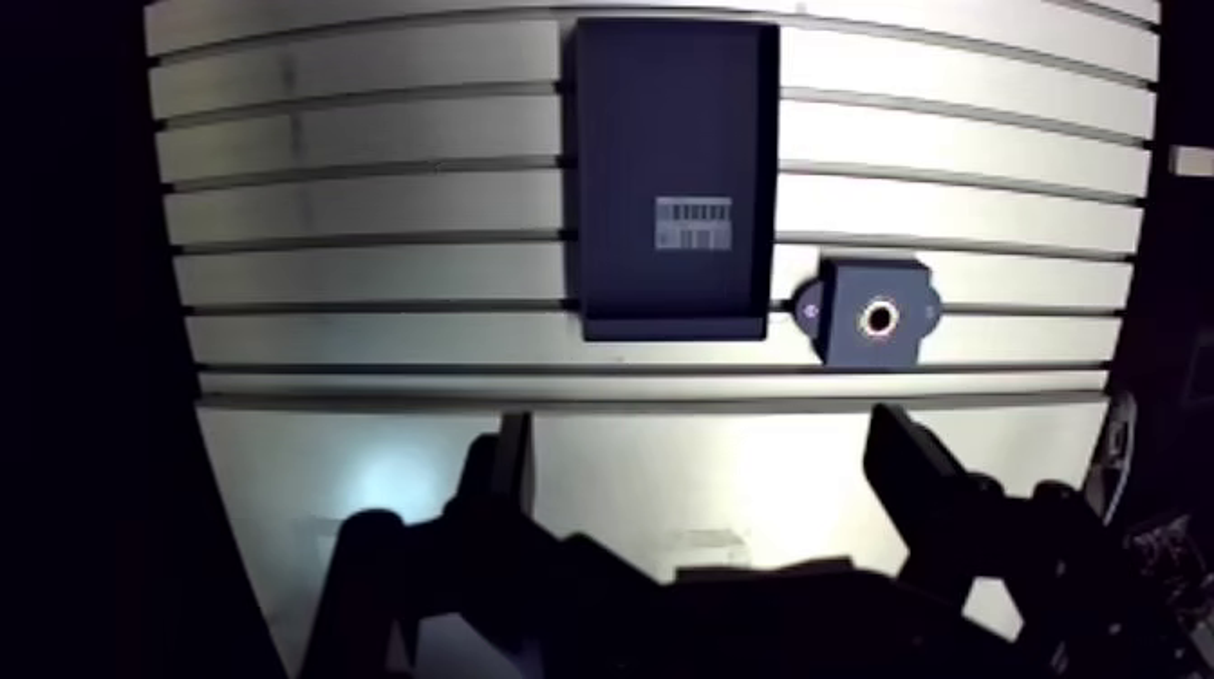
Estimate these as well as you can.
the white label at 692,221 actual length:
0.050 m
the white label at 692,221 measured width:
0.035 m
